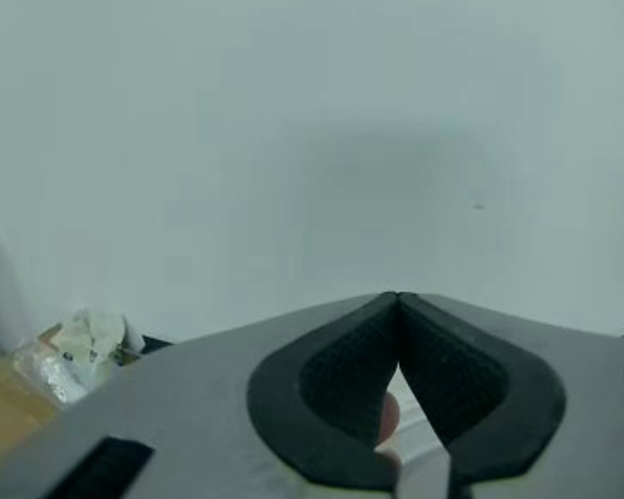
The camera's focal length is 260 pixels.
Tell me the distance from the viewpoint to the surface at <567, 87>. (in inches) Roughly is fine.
Estimated at 12 in.
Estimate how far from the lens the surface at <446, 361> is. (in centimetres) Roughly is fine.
Roughly 8 cm.
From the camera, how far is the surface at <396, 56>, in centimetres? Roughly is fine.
Looks like 36 cm.
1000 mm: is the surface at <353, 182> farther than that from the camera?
no
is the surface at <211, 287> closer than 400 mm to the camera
no
